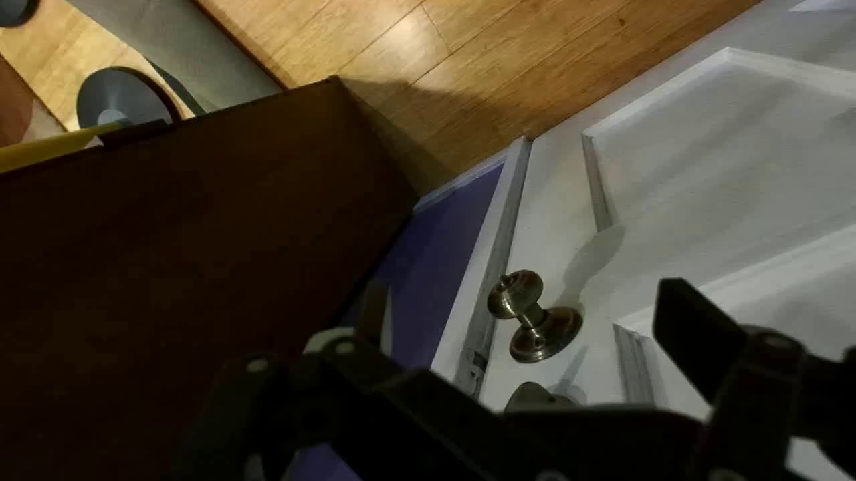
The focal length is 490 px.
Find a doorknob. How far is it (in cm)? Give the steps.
Position in the image: (548, 331)
Edge pixels: (493, 287), (561, 349)
Size in pixels = √((561 - 493)² + (349 - 287)²) = 92 px
True size ≈ 7.2 cm
Distance from the camera = focal length × true size / size in pixels = 490 × 7.2 / 92 = 38.3 cm
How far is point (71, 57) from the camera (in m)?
1.379
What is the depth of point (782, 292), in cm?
31.5
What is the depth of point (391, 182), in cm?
124.8
